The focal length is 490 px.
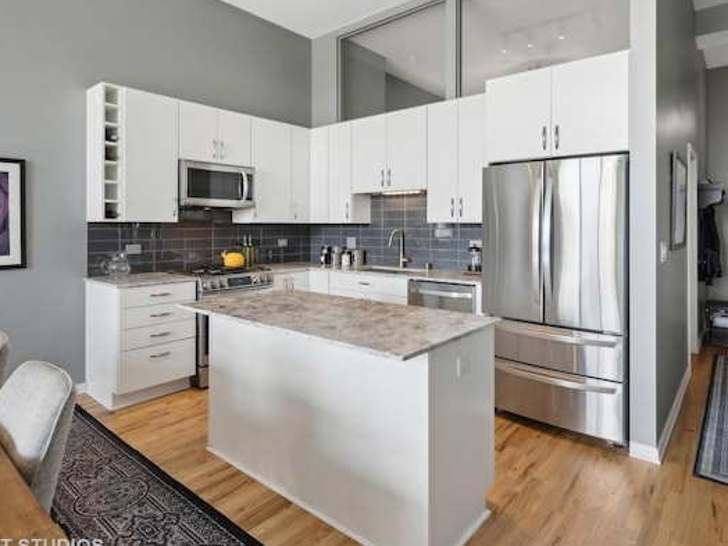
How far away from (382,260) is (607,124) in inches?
97.1

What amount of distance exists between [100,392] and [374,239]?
9.04 ft

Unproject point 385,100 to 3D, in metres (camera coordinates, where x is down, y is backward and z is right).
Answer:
(-1.74, -4.97, 0.21)

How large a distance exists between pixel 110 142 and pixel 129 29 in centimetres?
99

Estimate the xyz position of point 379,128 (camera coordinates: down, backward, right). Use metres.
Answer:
(-1.29, -4.40, 0.14)

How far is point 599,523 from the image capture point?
2.12 m

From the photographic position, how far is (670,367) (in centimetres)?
320

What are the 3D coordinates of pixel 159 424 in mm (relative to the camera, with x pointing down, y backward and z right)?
(980, -3101, -1327)

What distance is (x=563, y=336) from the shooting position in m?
2.95

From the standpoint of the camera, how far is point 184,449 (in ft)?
9.00

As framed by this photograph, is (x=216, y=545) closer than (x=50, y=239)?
Yes

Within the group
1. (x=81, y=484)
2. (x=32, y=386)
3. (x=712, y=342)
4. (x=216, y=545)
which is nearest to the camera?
(x=32, y=386)

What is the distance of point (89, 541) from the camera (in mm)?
1924

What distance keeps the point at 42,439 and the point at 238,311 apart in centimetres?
122

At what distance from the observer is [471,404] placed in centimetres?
197

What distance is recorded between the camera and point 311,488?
6.97ft

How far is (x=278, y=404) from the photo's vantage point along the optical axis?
2.24m

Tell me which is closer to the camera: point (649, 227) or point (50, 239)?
point (649, 227)

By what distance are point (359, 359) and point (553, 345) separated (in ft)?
5.25

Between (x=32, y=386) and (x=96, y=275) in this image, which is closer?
(x=32, y=386)

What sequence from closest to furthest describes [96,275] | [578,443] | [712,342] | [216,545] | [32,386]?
[32,386] → [216,545] → [578,443] → [96,275] → [712,342]

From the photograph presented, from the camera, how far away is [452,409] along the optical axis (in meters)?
1.84

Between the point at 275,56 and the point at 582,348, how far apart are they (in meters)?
3.98
